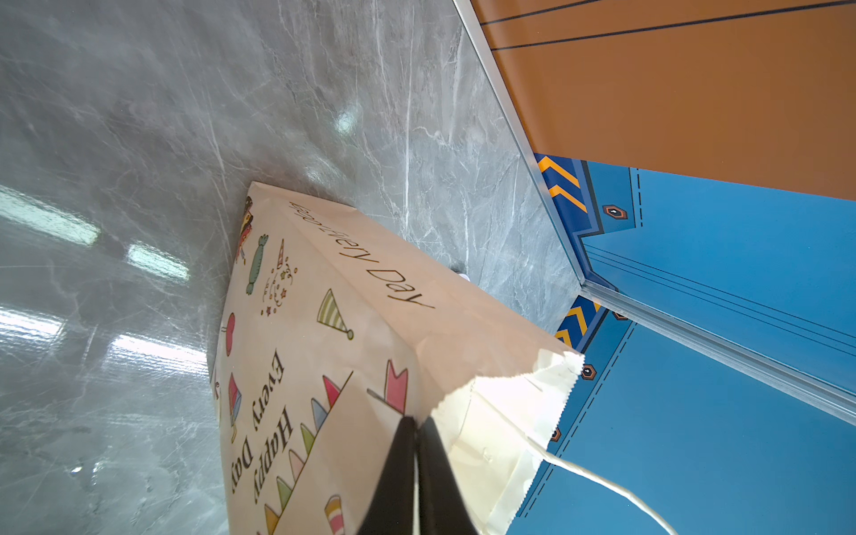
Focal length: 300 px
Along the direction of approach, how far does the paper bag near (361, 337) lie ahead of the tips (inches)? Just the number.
1.0
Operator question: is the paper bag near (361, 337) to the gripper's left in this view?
yep
